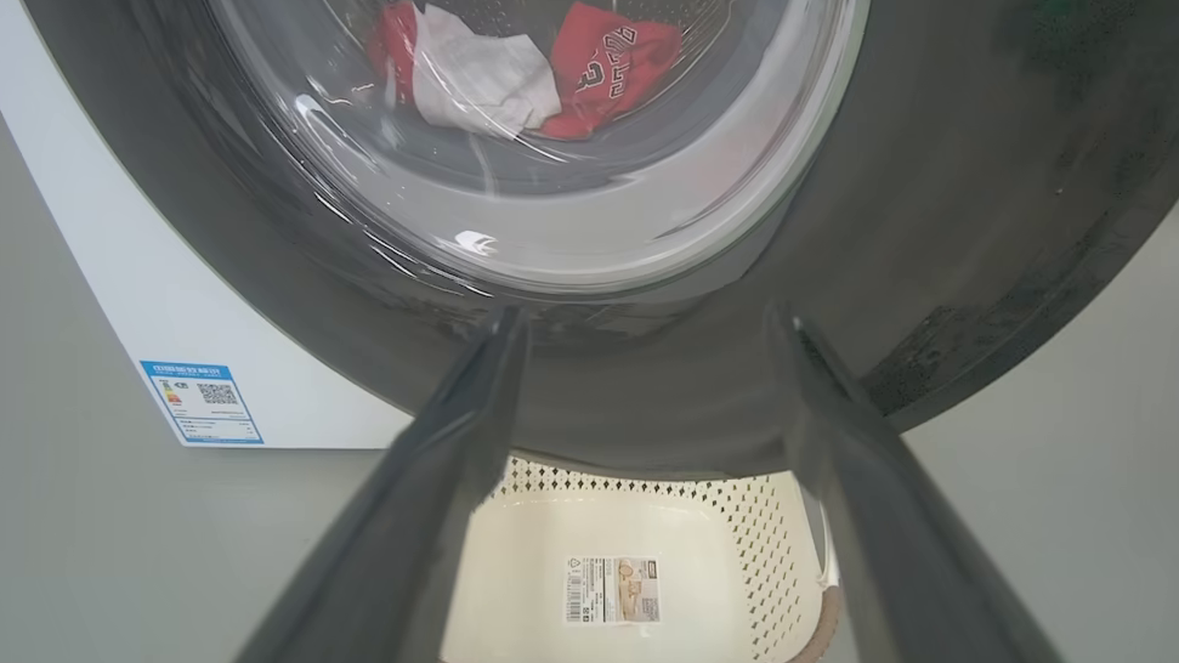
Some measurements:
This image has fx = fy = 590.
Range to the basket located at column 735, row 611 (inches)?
Around 20.1 inches
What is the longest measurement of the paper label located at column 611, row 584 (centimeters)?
Around 8.1 centimeters
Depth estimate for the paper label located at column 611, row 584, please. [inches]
Around 20.4 inches
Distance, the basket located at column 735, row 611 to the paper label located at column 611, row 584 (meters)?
Around 0.110 meters
